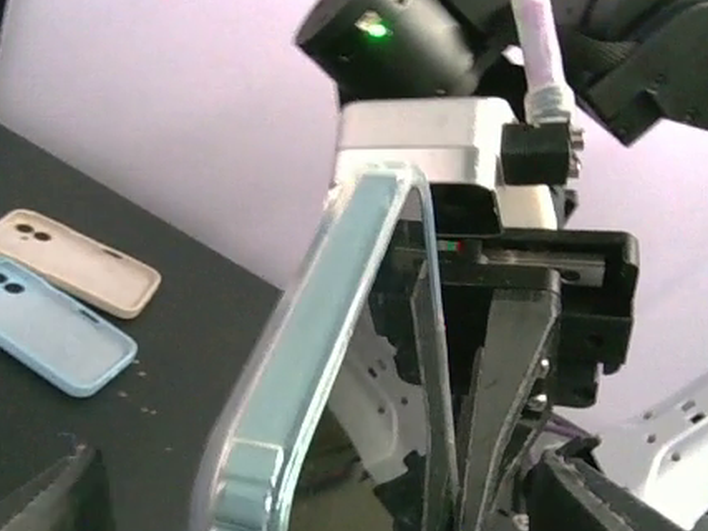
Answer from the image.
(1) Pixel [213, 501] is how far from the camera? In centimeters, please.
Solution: About 7.7cm.
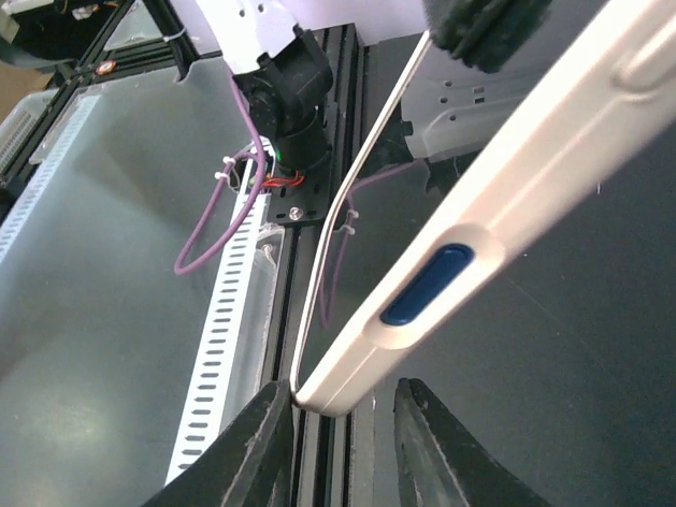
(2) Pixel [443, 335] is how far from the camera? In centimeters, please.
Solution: About 35.6cm.
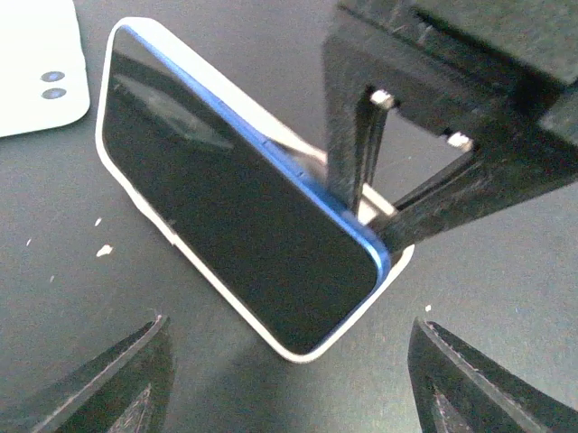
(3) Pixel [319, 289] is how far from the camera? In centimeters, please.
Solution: About 12.7cm.
